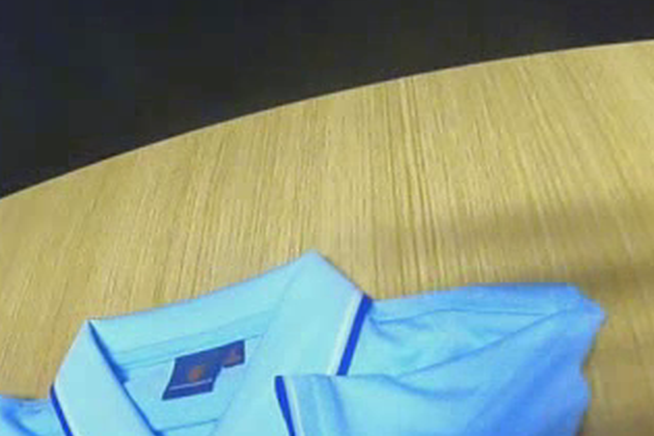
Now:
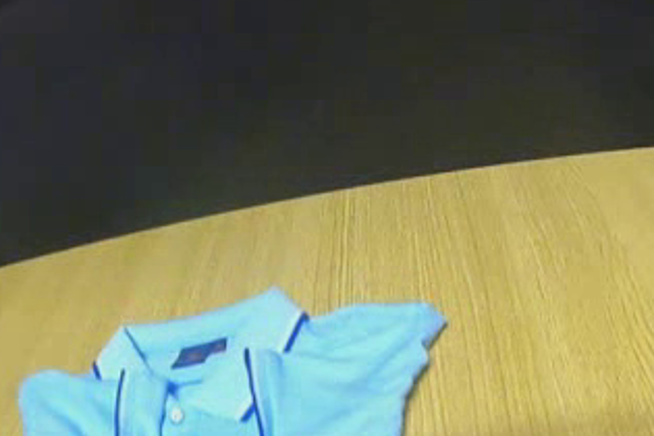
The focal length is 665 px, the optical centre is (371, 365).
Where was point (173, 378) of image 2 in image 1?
[167, 418]
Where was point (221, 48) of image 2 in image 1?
out of view
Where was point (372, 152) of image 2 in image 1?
[438, 24]
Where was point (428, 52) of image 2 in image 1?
out of view
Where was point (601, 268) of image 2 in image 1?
out of view
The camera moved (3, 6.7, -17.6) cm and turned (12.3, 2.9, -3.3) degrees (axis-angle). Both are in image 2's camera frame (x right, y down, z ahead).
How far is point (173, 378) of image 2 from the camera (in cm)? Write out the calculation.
Same point in image 1: (167, 418)
Lens distortion: too large to triangulate
Depth ~ 44.9 cm
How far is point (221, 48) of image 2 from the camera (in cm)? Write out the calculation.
Same point in image 1: out of view, so can't triangulate
Depth ~ 46.5 cm
